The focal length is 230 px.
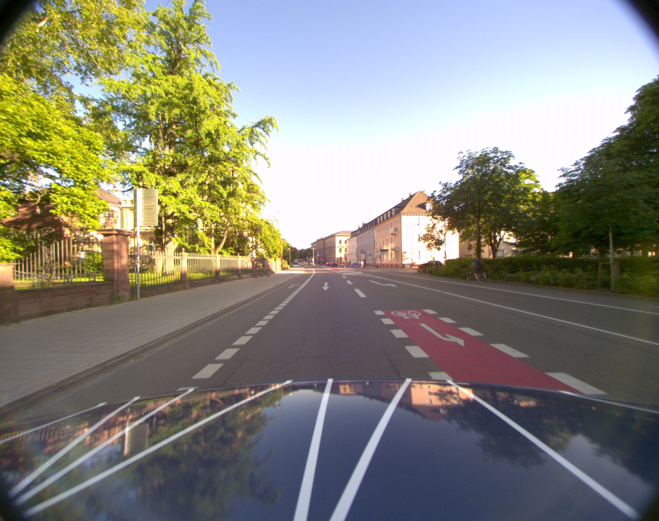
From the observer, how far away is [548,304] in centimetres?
830

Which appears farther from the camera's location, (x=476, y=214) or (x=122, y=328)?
(x=476, y=214)

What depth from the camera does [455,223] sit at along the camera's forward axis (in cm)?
2187

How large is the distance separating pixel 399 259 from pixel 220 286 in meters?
39.9

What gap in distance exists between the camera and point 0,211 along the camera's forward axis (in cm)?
667

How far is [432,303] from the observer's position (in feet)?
28.1

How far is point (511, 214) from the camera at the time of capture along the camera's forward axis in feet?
60.0

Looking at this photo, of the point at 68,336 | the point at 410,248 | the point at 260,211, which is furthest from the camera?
the point at 410,248

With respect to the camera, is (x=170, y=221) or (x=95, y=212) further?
(x=170, y=221)

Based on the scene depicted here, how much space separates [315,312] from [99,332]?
5586mm

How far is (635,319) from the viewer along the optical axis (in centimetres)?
627

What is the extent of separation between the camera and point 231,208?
18346 millimetres

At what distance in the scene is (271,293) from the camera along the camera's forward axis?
13463mm

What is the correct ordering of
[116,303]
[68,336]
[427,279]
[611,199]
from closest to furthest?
[68,336] → [116,303] → [611,199] → [427,279]

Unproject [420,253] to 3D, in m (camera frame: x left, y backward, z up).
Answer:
(-18.41, -47.71, 1.93)

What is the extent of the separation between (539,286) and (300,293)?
1394cm

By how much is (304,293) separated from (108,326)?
320 inches

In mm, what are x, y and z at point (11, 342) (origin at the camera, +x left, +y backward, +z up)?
(6813, -4940, -1690)

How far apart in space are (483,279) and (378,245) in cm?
4754

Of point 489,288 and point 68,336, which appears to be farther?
point 489,288

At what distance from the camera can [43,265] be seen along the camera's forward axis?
29.4ft

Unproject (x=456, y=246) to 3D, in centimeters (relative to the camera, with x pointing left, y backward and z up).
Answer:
(-2620, -4833, 354)

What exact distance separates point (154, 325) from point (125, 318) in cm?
156
